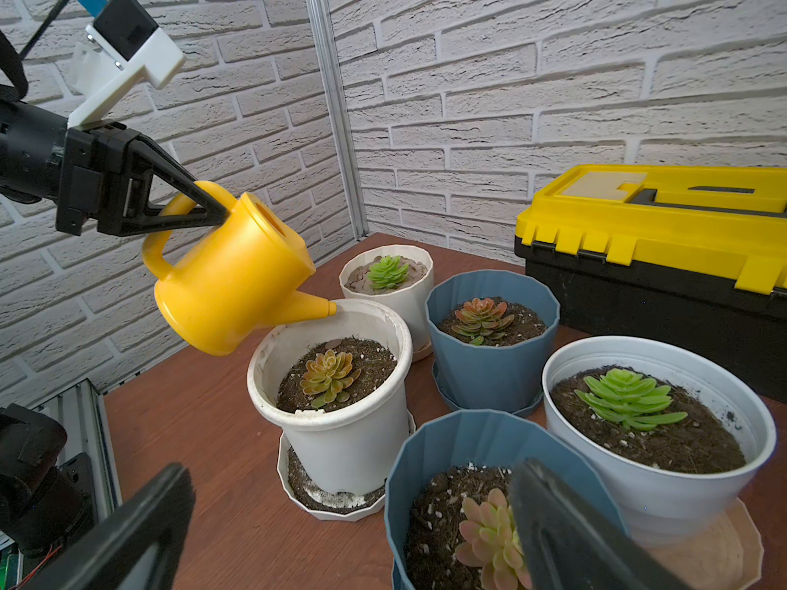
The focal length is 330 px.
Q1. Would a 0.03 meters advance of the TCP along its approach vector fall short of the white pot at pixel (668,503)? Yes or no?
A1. yes

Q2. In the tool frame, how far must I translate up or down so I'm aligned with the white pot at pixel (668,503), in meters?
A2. down 0.119 meters

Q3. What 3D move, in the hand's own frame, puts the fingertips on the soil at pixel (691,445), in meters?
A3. right 0.245 meters, then down 0.114 meters, then forward 0.109 meters

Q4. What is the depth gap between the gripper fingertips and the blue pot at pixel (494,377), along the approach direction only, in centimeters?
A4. 20.4 centimeters

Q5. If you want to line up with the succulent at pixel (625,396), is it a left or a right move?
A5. right

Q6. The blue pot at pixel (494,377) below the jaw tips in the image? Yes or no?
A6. no

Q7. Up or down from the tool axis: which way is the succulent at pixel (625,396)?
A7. down

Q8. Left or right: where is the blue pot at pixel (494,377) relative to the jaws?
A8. right

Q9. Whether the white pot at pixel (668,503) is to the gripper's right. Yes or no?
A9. yes

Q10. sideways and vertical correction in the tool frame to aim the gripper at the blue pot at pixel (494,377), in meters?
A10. right 0.140 meters, then down 0.136 meters

